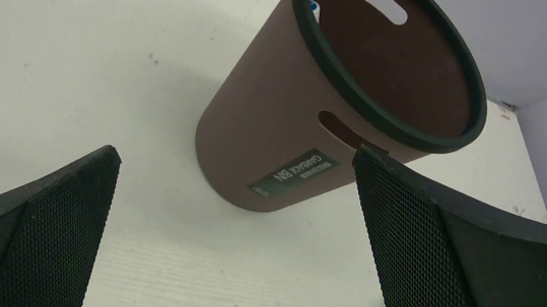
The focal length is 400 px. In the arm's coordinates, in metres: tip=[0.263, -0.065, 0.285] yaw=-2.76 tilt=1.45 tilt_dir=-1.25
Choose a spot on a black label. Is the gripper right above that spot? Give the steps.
Black label: at (313, 163)
Spot straight below the gripper: (102, 290)
Offset right in the image: about 0.123 m
Offset up in the image: about 0.081 m
Image right, in the arm's axes = (cos(yaw), sin(yaw)) = (cos(-2.76), sin(-2.76)) = (-0.928, -0.372)
Image up, in the arm's axes = (-sin(yaw), cos(yaw)) = (0.372, -0.928)
Move = offset right * image right + offset up * image up = 0.123 * (-0.928, -0.372) + 0.081 * (0.372, -0.928) = (-0.084, -0.121) m
New position = tip + move = (0.263, -0.065) + (-0.084, -0.121) = (0.179, -0.186) m
Length of the move = sqrt((-0.084)^2 + (-0.121)^2) = 0.147 m
Lined up (within 0.02 m)? 0.147 >= 0.02, so no
